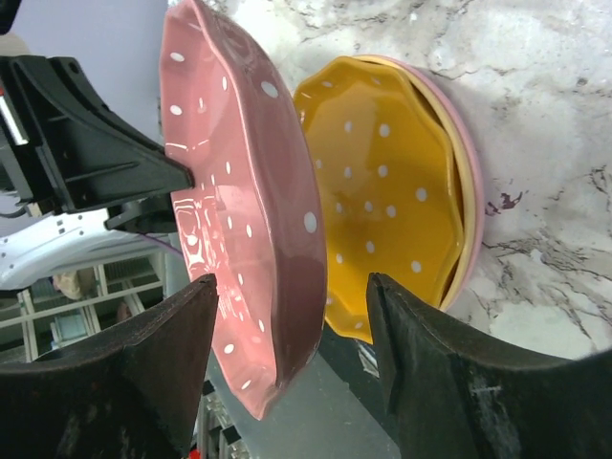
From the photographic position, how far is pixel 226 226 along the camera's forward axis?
211 millimetres

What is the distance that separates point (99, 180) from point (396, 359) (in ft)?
0.787

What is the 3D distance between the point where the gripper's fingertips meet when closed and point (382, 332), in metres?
0.042

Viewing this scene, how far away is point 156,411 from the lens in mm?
88

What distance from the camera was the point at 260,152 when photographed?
0.109 meters

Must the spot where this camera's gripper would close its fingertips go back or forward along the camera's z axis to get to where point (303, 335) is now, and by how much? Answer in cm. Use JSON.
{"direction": "back", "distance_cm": 2.2}

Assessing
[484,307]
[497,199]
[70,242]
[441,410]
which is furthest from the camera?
[70,242]

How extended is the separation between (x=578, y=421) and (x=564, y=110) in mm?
191

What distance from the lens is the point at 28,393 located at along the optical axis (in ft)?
0.162

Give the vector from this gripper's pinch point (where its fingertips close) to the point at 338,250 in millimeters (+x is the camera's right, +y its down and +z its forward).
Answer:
(30, -5, 151)

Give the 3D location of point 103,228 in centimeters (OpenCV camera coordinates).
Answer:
(-24.1, -0.5, 43.6)

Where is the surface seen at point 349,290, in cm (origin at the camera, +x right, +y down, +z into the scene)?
(3.2, 4.6, 29.6)

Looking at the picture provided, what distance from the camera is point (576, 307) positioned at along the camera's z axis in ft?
0.644

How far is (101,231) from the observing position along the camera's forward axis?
441 mm

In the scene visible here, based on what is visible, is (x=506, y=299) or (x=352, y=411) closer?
(x=506, y=299)

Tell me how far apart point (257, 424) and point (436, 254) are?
1.741 ft

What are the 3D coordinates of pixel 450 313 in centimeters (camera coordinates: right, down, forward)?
(10.0, 5.7, 26.3)

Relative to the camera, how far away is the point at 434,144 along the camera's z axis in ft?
0.665

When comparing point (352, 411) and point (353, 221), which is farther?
point (352, 411)

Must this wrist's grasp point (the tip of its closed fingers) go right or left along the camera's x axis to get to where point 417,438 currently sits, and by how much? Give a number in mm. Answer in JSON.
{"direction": "right", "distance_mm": 31}

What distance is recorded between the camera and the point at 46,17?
54.7cm

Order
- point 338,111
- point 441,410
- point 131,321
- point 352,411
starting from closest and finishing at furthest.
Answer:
point 441,410, point 131,321, point 338,111, point 352,411

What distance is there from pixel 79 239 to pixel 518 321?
0.460 metres

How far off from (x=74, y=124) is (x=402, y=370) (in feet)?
0.830

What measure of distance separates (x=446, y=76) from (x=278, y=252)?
18.2 centimetres

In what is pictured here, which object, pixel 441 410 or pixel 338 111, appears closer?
pixel 441 410

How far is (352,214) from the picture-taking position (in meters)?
0.278
